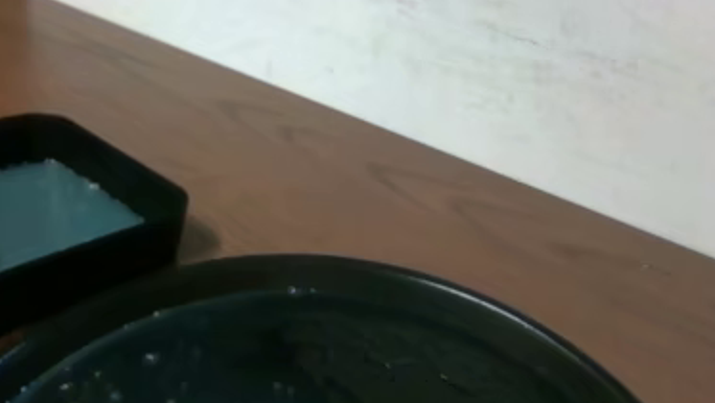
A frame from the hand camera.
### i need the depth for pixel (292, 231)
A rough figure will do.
48 centimetres

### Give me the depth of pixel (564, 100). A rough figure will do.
57 centimetres

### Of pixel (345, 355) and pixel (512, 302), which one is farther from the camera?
pixel (512, 302)

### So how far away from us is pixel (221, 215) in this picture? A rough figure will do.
48 centimetres

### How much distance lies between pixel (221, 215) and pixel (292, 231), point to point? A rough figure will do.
5 centimetres

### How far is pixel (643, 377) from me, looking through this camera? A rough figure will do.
38 centimetres

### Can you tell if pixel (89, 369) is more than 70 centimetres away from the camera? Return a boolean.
false

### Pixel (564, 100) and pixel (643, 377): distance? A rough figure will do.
28 centimetres

